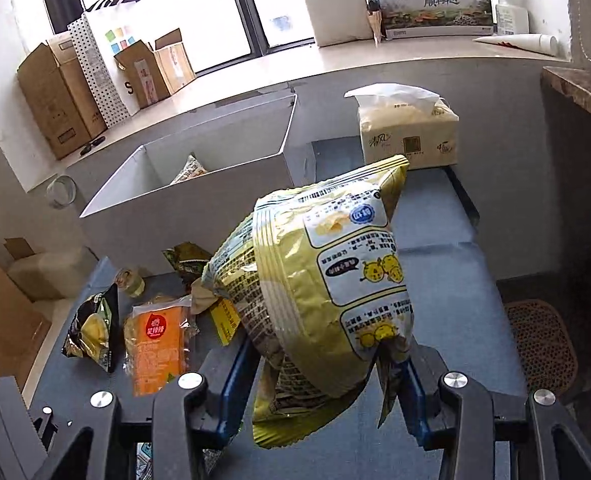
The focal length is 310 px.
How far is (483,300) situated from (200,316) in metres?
0.28

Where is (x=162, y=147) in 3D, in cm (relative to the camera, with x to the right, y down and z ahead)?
(-23.1, -15.8, 48.7)

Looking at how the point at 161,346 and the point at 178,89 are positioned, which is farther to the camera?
the point at 178,89

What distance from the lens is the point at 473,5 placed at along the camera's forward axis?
52.2 centimetres

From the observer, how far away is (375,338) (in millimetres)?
77

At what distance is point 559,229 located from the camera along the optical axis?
0.59m

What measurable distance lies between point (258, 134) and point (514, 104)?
0.47m

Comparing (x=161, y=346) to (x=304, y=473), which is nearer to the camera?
(x=304, y=473)

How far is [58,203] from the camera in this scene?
636 mm

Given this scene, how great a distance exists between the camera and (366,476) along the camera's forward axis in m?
0.17

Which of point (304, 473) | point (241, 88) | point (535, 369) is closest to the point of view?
point (304, 473)

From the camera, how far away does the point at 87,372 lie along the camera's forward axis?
0.979ft

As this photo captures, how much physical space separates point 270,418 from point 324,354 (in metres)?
0.04

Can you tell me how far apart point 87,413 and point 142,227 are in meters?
0.31

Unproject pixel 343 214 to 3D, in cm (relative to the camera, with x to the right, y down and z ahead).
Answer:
(1.4, -0.7, 8.9)

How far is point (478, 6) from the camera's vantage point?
1.701ft

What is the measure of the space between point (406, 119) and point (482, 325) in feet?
0.89

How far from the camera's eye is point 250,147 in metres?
0.48

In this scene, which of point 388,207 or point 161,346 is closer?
point 388,207

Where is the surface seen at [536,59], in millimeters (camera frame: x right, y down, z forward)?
(421, -328, 359)

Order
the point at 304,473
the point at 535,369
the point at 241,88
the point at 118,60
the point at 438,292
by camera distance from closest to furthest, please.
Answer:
1. the point at 304,473
2. the point at 438,292
3. the point at 241,88
4. the point at 535,369
5. the point at 118,60

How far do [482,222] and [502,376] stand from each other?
1.746 ft

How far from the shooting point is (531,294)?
747 mm
